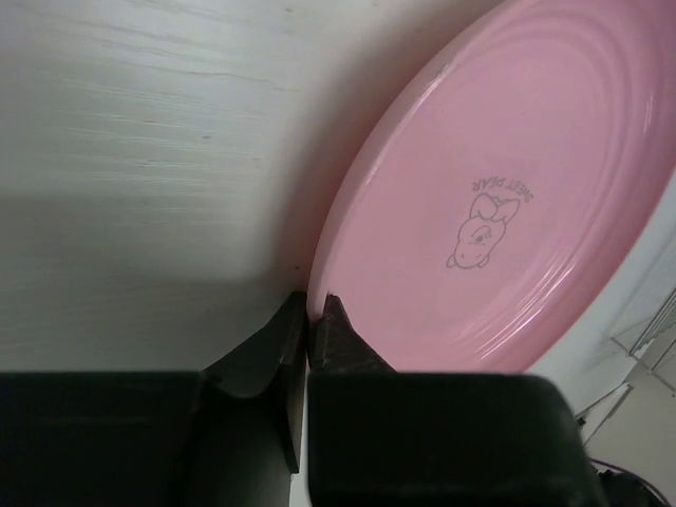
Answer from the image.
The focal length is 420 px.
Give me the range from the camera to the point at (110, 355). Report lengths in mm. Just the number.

118

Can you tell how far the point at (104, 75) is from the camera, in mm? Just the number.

83

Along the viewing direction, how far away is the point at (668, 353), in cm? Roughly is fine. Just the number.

79

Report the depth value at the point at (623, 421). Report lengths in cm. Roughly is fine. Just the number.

87

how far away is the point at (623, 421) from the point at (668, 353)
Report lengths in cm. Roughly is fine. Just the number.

18

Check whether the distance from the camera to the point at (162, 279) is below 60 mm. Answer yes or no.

no

